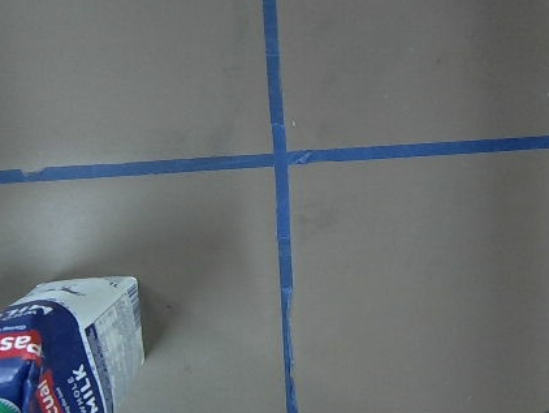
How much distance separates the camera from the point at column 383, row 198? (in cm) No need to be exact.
47 centimetres
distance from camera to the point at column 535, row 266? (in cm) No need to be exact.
48 centimetres
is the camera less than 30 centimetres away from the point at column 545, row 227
no
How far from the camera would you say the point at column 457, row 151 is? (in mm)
463 millimetres
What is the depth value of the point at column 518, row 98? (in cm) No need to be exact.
46 centimetres
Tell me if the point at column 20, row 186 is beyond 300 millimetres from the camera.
yes
